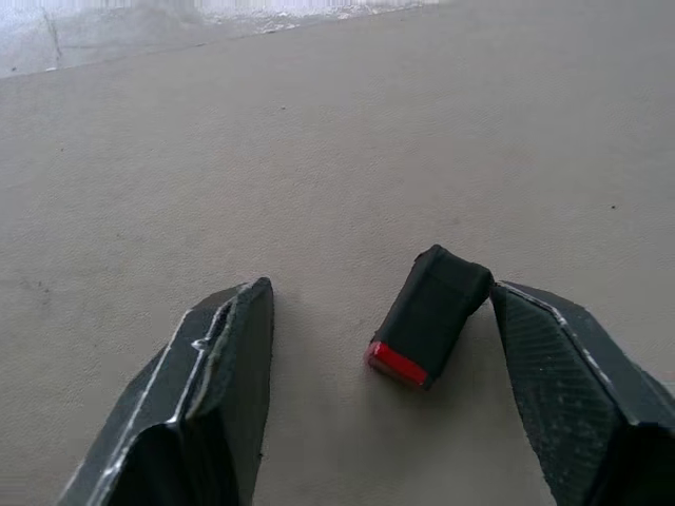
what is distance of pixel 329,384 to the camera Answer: The camera is separated from pixel 329,384 by 9.7cm.
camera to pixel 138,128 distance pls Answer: The picture puts pixel 138,128 at a depth of 12.4cm.
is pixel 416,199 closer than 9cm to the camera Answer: Nope.
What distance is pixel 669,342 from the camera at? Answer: The estimated depth of pixel 669,342 from the camera is 10.6cm.
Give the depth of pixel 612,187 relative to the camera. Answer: Pixel 612,187 has a depth from the camera of 12.4cm.
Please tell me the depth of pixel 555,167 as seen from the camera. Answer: Relative to the camera, pixel 555,167 sits at a depth of 12.6cm.
